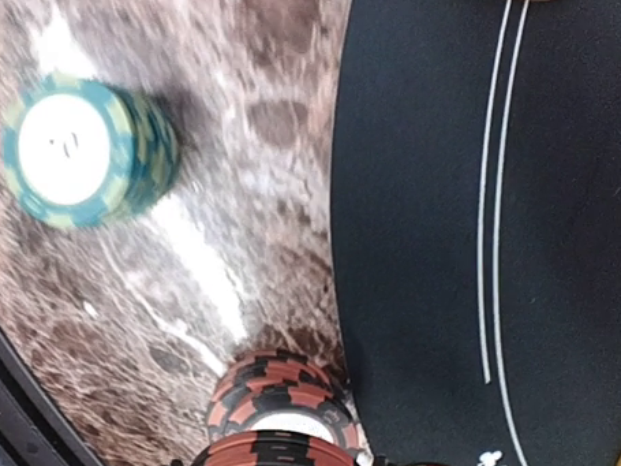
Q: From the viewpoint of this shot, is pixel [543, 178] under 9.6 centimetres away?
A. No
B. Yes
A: A
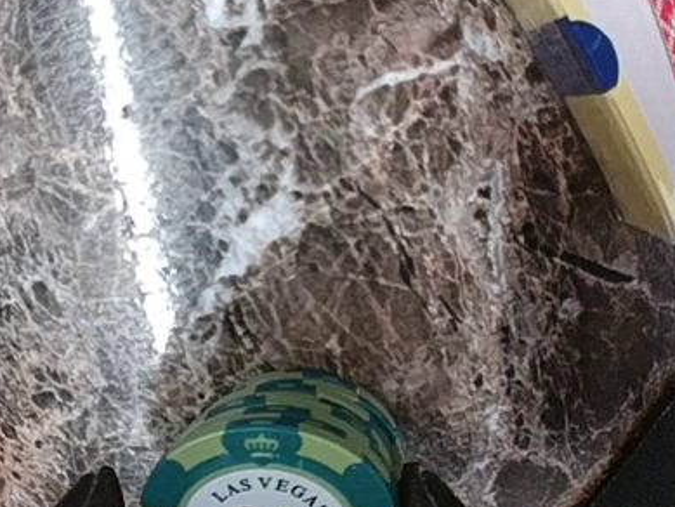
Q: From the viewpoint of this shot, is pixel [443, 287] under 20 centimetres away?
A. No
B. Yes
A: B
